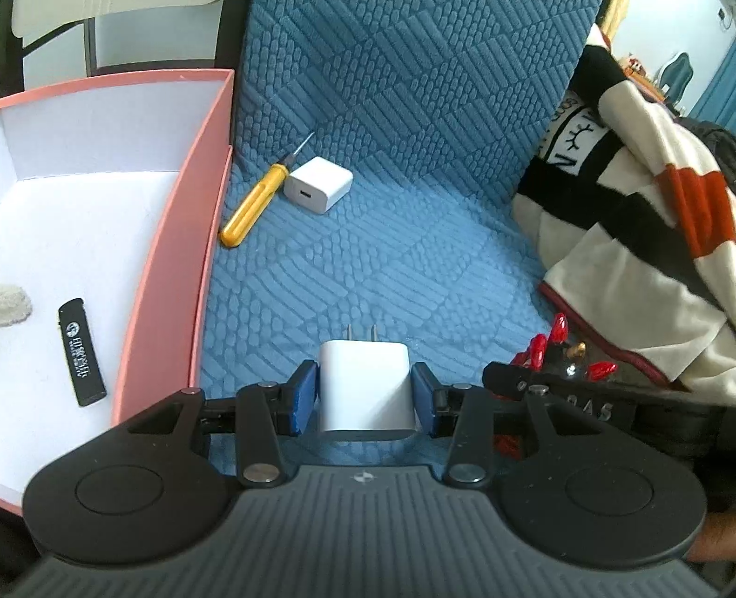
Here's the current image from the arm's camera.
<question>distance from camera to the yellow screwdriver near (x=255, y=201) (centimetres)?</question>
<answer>28.9 cm</answer>
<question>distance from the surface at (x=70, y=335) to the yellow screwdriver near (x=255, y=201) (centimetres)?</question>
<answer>19.2 cm</answer>
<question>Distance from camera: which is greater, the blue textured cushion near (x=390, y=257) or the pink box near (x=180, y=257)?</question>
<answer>the blue textured cushion</answer>
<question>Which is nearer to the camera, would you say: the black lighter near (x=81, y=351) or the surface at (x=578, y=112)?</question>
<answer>the black lighter near (x=81, y=351)</answer>
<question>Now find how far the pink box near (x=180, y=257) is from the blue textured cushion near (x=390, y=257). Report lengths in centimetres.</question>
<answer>20.3 cm</answer>
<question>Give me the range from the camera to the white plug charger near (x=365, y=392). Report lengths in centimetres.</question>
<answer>13.9 cm</answer>
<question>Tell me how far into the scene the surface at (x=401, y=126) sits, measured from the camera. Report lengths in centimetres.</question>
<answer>34.7 cm</answer>
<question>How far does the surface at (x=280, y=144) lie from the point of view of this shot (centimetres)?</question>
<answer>33.7 cm</answer>
